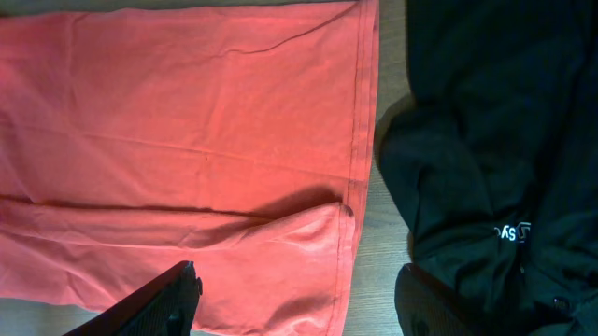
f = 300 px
Query: If you kept only the pixel columns with index below width / 2, would the part of the long black garment at 489,153 still be visible?
Result: no
Query: Someone facing the camera is told to glance toward the fabric at 188,115. With 12 o'clock straight ahead, should they glance nearer 9 o'clock or 3 o'clock?
Result: 3 o'clock
